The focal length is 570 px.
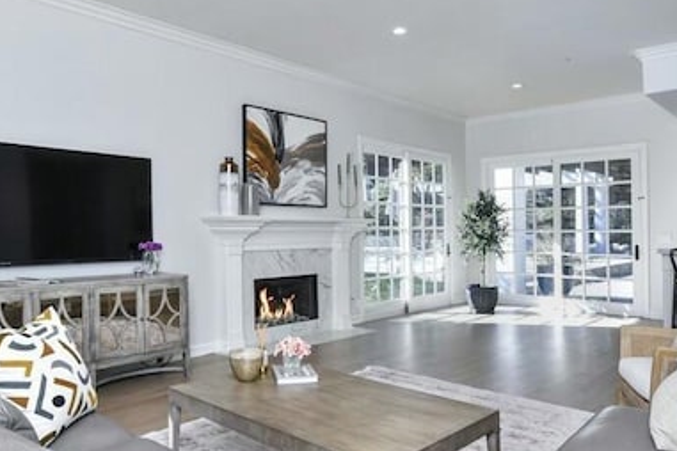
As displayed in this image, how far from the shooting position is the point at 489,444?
7.29ft

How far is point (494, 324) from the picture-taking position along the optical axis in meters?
6.88

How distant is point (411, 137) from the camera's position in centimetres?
797

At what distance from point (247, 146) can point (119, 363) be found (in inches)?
97.6

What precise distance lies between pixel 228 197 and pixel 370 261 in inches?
102

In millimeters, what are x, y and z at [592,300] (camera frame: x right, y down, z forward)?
(3497, 1053, 7839)

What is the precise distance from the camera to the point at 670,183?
287 inches

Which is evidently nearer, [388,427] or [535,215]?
[388,427]

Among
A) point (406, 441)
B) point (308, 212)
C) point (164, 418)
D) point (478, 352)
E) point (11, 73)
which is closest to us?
point (406, 441)

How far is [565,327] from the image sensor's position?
6.55m

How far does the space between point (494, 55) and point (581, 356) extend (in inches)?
120

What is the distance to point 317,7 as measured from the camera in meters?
4.66

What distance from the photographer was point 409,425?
6.83ft

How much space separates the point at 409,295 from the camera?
789 cm

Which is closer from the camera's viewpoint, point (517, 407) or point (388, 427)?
point (388, 427)

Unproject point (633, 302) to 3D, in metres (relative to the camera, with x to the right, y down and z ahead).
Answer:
(3.89, 1.03, 7.52)

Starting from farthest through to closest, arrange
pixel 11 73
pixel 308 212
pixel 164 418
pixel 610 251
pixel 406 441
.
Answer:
pixel 610 251, pixel 308 212, pixel 11 73, pixel 164 418, pixel 406 441

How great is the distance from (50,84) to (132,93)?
2.14 ft

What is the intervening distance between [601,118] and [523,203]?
5.08 feet

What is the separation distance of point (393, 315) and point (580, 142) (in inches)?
139

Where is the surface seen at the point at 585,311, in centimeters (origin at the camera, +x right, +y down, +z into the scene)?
(336, 119, 774)

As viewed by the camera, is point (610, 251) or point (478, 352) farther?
point (610, 251)

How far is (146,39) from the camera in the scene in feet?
16.2
